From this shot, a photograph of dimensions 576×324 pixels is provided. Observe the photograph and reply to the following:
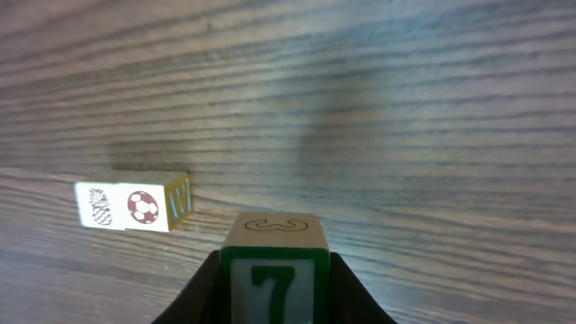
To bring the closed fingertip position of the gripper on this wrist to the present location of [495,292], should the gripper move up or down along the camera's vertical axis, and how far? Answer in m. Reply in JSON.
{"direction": "down", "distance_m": 0.044}

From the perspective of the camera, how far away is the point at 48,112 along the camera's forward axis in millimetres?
204

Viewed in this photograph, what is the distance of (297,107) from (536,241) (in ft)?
0.506

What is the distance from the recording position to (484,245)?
168 mm

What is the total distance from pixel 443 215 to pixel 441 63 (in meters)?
0.085

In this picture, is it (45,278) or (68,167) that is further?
(45,278)

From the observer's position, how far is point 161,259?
21.5 cm

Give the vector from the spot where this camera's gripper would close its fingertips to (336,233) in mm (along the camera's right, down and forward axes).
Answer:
(32, 11, 89)

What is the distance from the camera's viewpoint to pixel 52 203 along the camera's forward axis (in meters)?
0.223

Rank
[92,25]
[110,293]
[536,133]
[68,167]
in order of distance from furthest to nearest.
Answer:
[110,293], [68,167], [92,25], [536,133]

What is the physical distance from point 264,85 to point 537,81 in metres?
0.141

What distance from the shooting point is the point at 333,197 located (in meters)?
0.179

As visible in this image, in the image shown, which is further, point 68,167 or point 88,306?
point 88,306

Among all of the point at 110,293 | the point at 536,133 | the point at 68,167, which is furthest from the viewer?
the point at 110,293

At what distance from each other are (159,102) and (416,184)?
165 millimetres

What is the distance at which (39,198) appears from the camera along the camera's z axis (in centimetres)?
22.4

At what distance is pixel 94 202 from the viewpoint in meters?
0.177

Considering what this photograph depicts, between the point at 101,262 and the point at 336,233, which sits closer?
the point at 336,233

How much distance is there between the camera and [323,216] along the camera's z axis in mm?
183

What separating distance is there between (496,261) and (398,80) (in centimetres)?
12.0

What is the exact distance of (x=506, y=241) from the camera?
165mm

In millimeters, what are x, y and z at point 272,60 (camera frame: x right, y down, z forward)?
(-7, -57, 167)

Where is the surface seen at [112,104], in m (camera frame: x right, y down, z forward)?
(-0.115, -0.037, 0.193)

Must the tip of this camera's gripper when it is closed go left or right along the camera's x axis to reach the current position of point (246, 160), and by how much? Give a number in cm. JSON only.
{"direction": "left", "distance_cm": 2.4}

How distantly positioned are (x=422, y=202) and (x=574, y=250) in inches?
3.29

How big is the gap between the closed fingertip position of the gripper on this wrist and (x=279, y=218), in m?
0.016

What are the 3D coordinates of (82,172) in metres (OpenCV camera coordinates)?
(-0.148, 0.009, 0.211)
